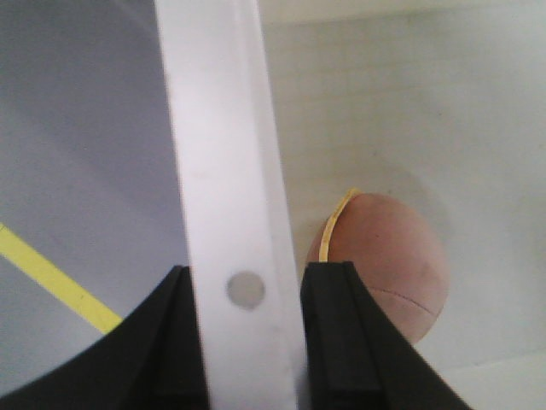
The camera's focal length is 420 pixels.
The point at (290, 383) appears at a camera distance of 7.1 cm.
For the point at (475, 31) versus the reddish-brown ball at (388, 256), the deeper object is the point at (475, 31).
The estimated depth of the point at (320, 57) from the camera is 31.0 cm.
